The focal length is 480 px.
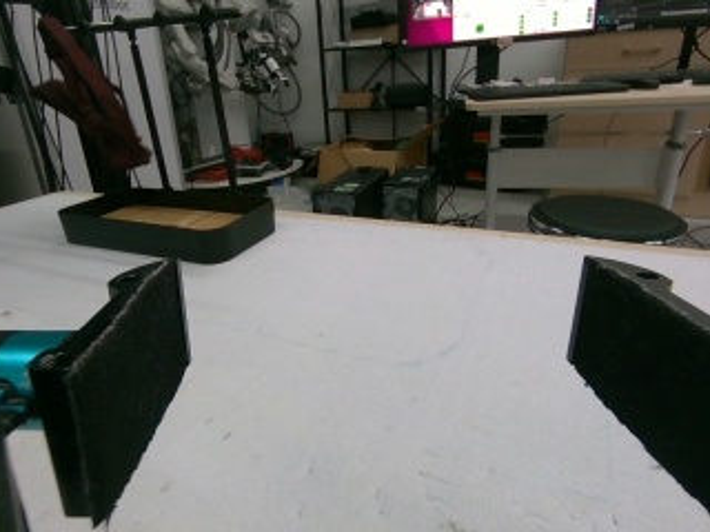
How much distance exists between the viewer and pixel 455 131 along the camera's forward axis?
2800 millimetres

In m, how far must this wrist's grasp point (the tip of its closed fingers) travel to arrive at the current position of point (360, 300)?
0.206

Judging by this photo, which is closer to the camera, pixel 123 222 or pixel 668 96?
pixel 123 222

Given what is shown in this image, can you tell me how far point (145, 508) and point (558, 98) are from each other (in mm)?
1430

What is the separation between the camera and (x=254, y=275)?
0.360 m

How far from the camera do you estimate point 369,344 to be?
27.0 centimetres

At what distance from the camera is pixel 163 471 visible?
7.49 inches

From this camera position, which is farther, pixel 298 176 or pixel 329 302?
pixel 298 176

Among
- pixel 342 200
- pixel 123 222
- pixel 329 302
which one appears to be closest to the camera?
pixel 329 302

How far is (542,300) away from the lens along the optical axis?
0.309 metres

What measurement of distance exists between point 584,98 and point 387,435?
1339 mm

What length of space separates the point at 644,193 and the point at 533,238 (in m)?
1.967

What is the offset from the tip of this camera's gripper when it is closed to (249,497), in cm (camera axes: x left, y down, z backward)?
(4.2, 8.0, -6.5)

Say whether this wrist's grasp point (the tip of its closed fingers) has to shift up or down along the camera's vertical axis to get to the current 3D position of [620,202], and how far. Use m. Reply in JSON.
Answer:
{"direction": "up", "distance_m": 0.158}

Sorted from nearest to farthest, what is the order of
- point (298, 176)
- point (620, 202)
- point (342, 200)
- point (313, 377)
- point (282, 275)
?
point (313, 377)
point (282, 275)
point (620, 202)
point (342, 200)
point (298, 176)

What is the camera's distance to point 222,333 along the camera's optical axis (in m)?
0.286

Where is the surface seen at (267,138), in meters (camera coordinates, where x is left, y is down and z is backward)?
(0.603, -0.873, -3.270)

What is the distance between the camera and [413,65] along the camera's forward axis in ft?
10.137

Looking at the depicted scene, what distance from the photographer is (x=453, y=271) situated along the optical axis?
1.157 ft

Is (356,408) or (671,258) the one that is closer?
(356,408)

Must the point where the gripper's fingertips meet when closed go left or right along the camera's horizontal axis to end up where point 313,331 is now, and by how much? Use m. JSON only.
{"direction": "left", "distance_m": 0.027}

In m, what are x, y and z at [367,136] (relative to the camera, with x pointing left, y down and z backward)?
(-0.080, -0.899, -3.349)

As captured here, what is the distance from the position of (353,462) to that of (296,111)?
3465mm

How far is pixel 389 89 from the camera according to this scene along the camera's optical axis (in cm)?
296.6

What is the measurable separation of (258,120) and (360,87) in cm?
80.5

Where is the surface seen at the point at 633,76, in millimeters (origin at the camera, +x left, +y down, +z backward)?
(-830, -568, -1482)

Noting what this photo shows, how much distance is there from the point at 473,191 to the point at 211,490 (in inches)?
109.14
